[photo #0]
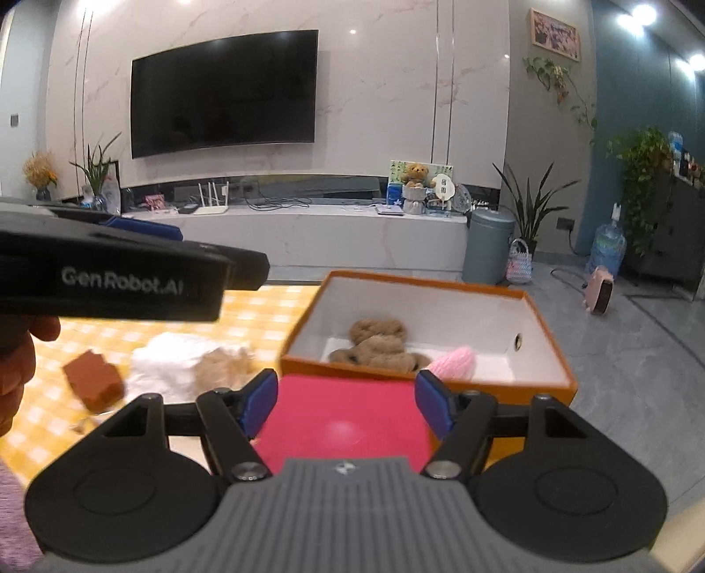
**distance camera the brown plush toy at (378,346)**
approx. 1.4 feet

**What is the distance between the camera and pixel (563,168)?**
approx. 5.9 feet

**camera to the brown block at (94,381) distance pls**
approx. 1.1 feet

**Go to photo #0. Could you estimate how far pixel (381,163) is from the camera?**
approx. 6.1 feet

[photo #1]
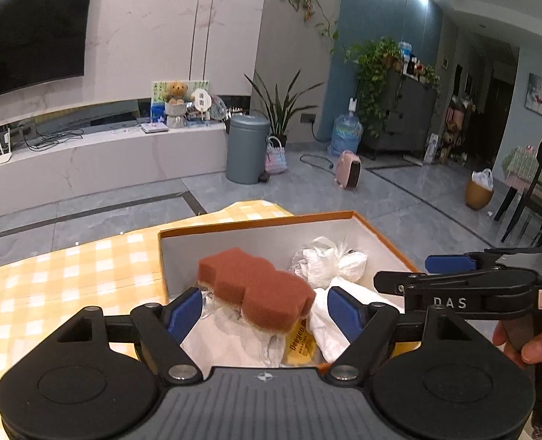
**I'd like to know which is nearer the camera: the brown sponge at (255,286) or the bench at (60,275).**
the brown sponge

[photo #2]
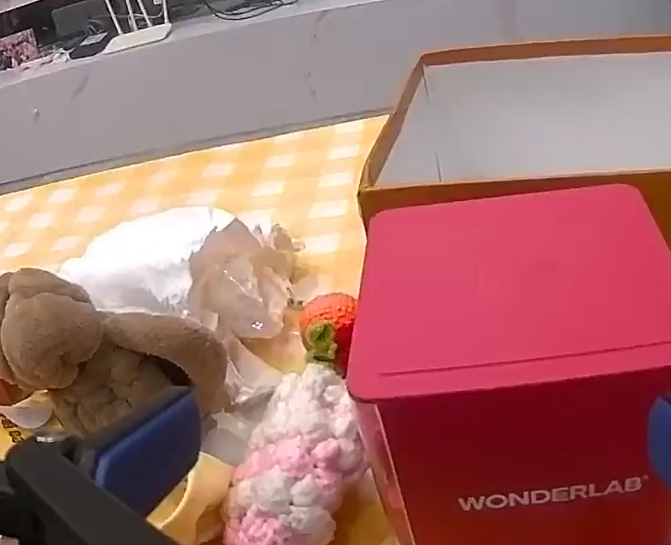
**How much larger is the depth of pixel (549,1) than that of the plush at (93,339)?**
approx. 4.4 feet

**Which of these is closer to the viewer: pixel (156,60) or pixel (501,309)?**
pixel (501,309)

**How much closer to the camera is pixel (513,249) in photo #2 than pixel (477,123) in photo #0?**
4.7 feet

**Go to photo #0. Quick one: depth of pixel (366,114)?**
approx. 5.6 feet

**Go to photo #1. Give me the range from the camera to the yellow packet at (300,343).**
approx. 1.0 feet

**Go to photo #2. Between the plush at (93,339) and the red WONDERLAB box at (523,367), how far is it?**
approx. 0.6 feet

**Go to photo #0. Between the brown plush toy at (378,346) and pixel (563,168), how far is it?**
approx. 7.2 feet

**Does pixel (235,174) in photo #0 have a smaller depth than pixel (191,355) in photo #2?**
no

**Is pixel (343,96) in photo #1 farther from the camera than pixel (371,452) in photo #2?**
yes

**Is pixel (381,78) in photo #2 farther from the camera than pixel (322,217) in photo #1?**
yes

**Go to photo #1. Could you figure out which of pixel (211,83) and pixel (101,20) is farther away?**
pixel (211,83)

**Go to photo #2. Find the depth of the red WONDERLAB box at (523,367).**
approx. 0.7 feet

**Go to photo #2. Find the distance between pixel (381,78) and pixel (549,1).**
approx. 1.6 feet

